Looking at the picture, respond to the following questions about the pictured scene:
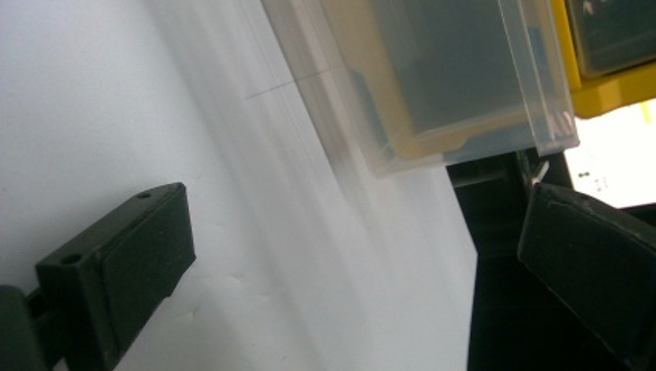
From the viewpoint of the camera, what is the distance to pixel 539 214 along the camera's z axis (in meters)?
0.085

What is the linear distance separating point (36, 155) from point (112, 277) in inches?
1.56

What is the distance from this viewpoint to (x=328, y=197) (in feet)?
0.561

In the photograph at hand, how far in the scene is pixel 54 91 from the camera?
0.258 ft

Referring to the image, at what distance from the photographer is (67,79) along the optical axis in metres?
0.081

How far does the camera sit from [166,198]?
0.238ft

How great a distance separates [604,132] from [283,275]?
149.1 cm

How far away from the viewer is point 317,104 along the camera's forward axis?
0.181 m

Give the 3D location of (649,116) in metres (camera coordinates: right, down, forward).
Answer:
(1.075, -0.229, 1.119)

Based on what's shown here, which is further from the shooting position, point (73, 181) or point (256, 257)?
point (256, 257)

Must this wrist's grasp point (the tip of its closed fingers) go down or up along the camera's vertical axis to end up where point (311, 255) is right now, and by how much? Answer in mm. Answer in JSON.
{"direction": "down", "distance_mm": 25}

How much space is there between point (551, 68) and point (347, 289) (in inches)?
4.87

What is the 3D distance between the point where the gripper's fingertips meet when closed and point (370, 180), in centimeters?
10.7

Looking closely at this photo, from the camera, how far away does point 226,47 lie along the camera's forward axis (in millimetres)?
132

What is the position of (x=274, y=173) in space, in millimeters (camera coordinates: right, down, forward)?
(-22, -5, 140)

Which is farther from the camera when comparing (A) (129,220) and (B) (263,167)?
(B) (263,167)

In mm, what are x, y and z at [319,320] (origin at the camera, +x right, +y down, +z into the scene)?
(-3, 58, 143)

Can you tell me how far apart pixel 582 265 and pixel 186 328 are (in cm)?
10.0

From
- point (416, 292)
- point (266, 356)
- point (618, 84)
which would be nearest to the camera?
point (266, 356)

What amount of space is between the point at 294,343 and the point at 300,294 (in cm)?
1.9

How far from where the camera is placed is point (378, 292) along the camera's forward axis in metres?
0.194

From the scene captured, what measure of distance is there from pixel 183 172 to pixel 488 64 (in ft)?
0.359

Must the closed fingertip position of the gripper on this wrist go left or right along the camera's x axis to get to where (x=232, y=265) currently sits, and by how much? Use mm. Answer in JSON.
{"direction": "left", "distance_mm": 40}

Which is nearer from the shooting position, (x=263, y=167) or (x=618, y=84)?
(x=263, y=167)

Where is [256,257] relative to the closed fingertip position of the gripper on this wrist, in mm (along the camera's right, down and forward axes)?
(-34, 19, 8)

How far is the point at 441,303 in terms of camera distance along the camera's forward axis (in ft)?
0.932

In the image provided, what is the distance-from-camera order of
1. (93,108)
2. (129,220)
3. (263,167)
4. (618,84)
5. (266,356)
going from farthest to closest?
(618,84), (263,167), (266,356), (93,108), (129,220)
